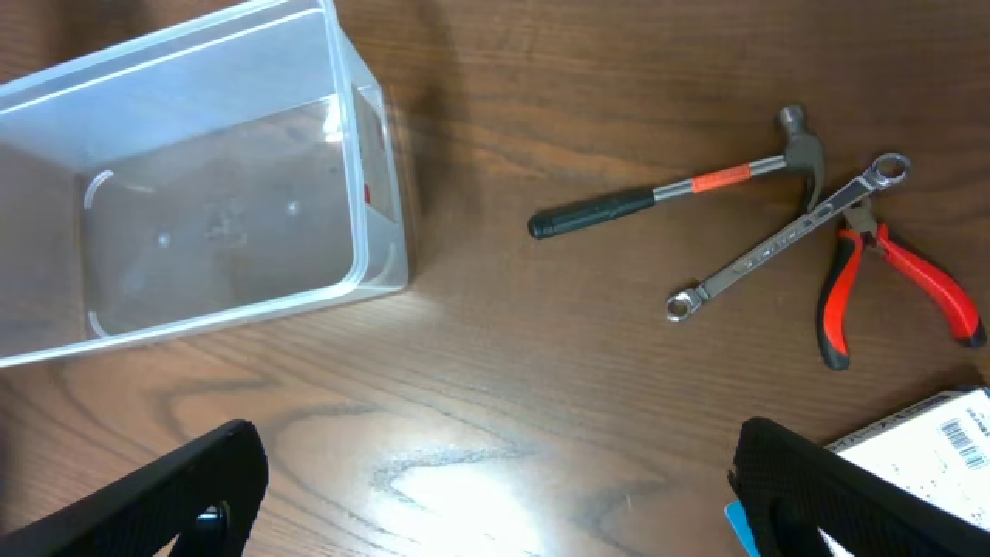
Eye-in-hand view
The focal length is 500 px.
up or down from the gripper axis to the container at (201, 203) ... down
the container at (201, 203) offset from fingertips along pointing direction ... 32 cm
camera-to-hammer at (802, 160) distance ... 30 cm
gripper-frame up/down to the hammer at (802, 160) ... 1 cm up
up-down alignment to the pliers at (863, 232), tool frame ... 3 cm down
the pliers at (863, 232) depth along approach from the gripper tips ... 20 cm
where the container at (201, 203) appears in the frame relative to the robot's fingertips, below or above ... above
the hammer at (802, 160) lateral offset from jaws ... 19 cm right
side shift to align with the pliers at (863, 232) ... 22 cm right
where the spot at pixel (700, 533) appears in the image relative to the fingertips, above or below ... below
